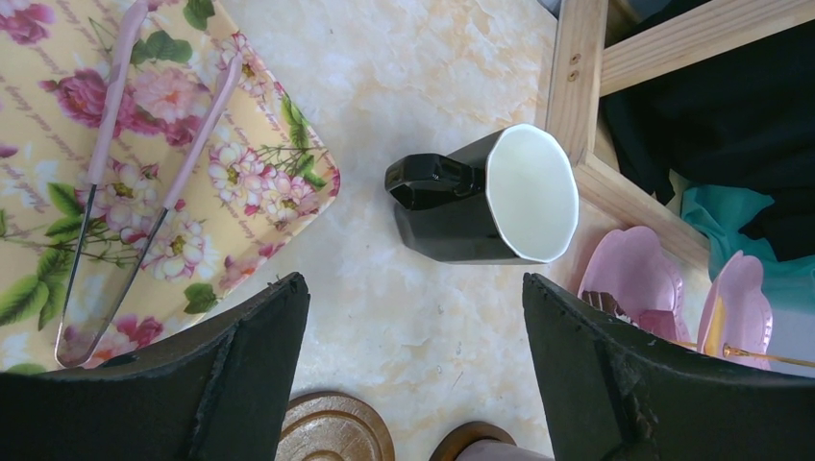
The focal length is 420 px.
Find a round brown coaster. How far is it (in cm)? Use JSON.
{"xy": [334, 429], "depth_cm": 26.4}
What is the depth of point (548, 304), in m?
0.12
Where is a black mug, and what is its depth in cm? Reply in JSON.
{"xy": [487, 202], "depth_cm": 22.2}
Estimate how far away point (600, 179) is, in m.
0.42
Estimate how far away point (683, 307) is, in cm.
59.9
